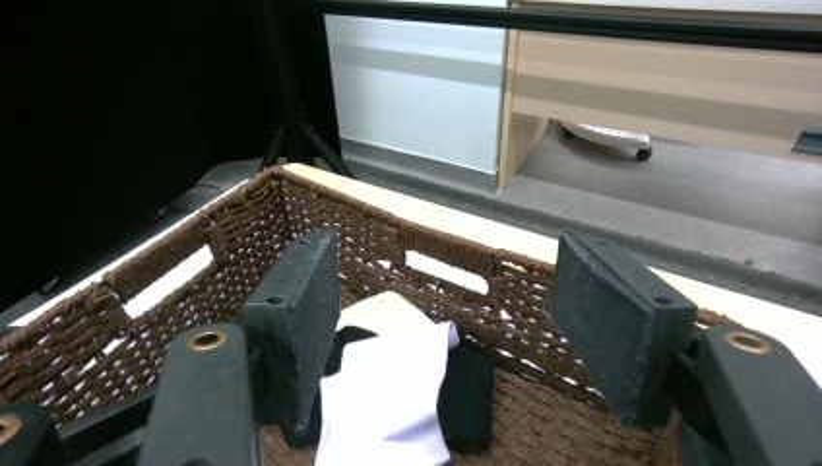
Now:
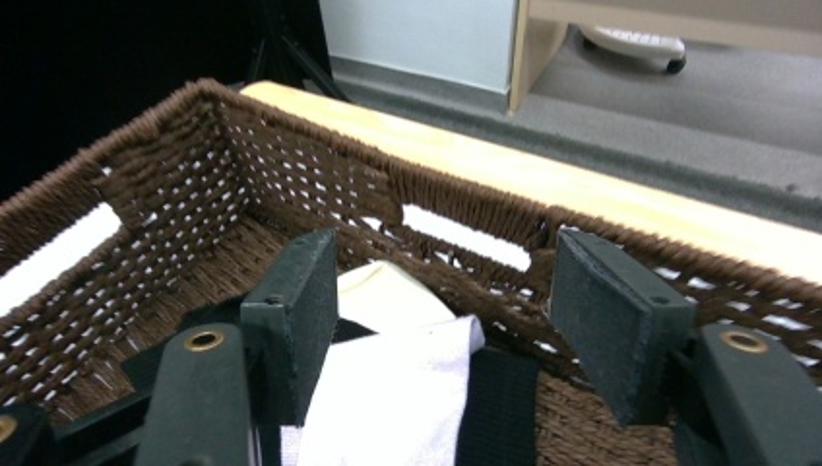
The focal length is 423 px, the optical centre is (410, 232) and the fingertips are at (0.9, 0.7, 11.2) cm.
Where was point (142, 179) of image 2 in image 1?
[230, 230]
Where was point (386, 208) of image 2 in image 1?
[395, 253]
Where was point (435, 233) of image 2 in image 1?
[427, 271]
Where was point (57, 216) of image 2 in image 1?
[182, 250]
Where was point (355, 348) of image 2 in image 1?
[361, 347]
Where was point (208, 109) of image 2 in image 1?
[274, 185]
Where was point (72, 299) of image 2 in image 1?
[177, 309]
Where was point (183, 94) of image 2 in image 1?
[261, 175]
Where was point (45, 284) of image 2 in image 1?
[165, 296]
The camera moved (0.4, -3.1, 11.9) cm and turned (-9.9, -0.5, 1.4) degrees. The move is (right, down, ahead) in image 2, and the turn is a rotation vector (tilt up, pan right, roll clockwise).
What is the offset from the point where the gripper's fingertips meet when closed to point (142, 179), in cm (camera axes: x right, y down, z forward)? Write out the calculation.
Same point in image 1: (230, 230)
Lens distortion: small
Corrected for the turn = (230, 230) rotated by (9.9, 0.5, -1.4) degrees = (231, 161)
Shift in x = 231 - 142 = 89 px
Pixels from centre = 231 - 410 = -179 px
Depth = (focal length * move right - pixels from centre * move ahead) / shift = (423 * 0.4 - (-179) * 11.9) / 89 = (169.2 - (-2130.1)) / 89 = 2299.3 / 89 = 25.8 cm
Right of the camera ~ -16.5 cm
Down from the camera ~ -3.3 cm
From the fingertips = (right, down, depth) - fingertips = (-16.5, -3.3, 25.8) - (0.9, 0.7, 11.2) = (-17.4, -4.0, 14.6) cm
Would closing now pinch that exact spot? no
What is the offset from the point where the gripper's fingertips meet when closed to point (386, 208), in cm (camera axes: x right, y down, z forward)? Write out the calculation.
Same point in image 1: (395, 253)
Lens distortion: small
Corrected for the turn = (395, 253) rotated by (9.9, 0.5, -1.4) degrees = (398, 180)
Shift in y = 180 - 208 = -28 px
Pixels from centre = 180 - 232 = -52 px
Depth = (focal length * move down - pixels from centre * move ahead) / shift = (423 * (-3.1) - (-52) * 11.9) / (-28) = (-1311.3 - (-618.8)) / (-28) = -692.5 / (-28) = 24.7 cm
Right of the camera = (x - centre x) * depth / focal length = (386 - 410) * 24.7 / 423 = -1.4 cm
Down from the camera = (y - centre y) * depth / focal length = (208 - 232) * 24.7 / 423 = -1.4 cm
From the fingertips = (right, down, depth) - fingertips = (-1.4, -1.4, 24.7) - (0.9, 0.7, 11.2) = (-2.3, -2.1, 13.5) cm
Would closing now pinch that exact spot? no
